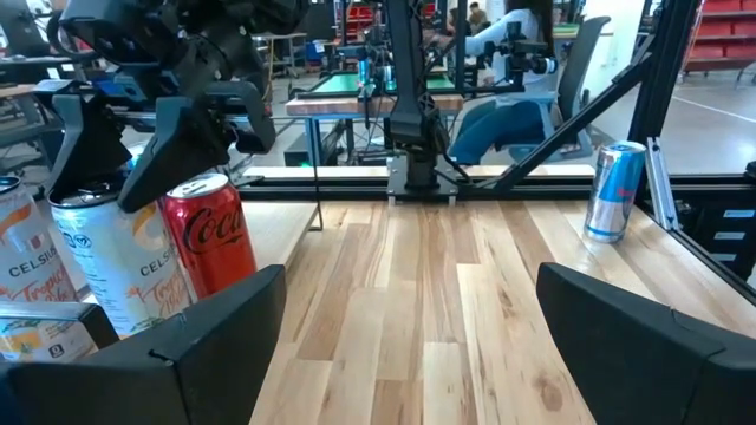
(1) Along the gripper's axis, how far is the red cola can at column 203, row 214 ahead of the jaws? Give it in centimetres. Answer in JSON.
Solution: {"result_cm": 21.6}
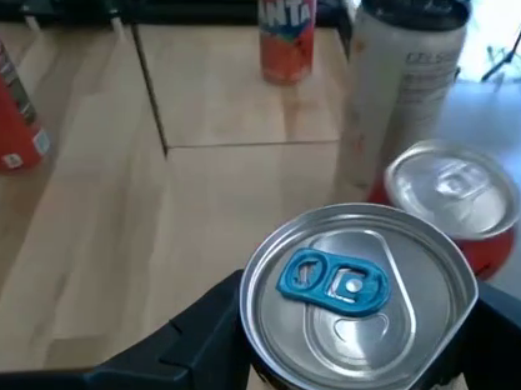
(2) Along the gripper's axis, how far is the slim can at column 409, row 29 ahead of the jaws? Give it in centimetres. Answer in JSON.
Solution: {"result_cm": 11.0}
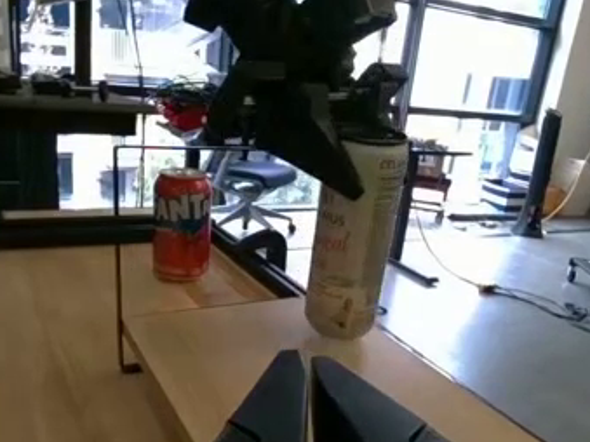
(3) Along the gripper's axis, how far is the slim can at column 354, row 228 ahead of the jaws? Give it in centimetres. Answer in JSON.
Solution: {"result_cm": 28.3}
